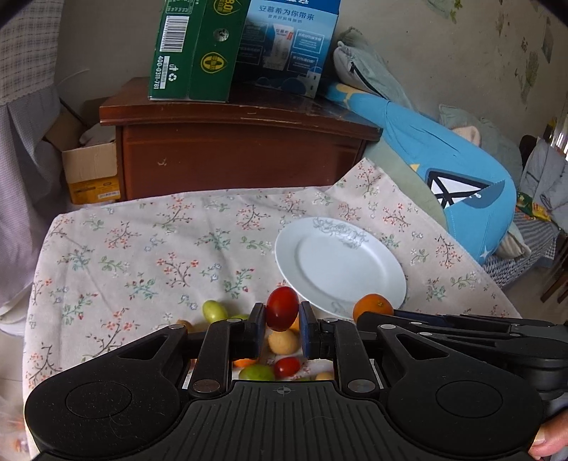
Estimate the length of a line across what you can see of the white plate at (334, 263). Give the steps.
Physical span: about 20.4 cm
Edge pixels: (278, 235), (402, 302)
Apparent span = sqrt((402 - 278)^2 + (302 - 235)^2) = 141 px
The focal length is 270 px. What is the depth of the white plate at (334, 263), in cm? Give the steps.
Distance from the camera = focal length * physical span / apparent span = 270 * 20.4 / 141 = 39.1 cm
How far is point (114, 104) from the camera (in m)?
0.26
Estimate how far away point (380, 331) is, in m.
0.09
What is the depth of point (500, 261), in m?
0.46
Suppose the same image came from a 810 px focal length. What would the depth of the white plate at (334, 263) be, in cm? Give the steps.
Distance from the camera = focal length * physical span / apparent span = 810 * 20.4 / 141 = 117.2 cm
